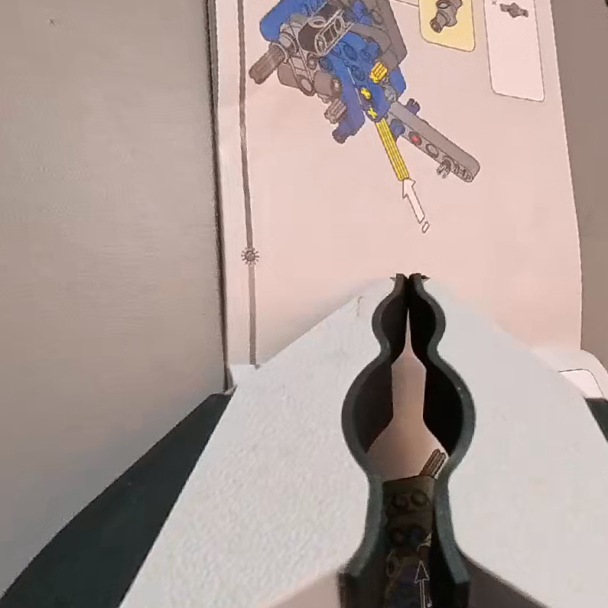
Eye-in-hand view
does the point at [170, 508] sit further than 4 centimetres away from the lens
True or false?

True.

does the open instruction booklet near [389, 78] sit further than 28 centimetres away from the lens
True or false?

False.

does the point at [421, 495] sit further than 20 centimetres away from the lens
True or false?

False.

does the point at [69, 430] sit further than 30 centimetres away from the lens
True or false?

False.

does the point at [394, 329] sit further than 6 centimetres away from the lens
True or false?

True.

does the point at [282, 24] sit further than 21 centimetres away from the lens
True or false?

False.

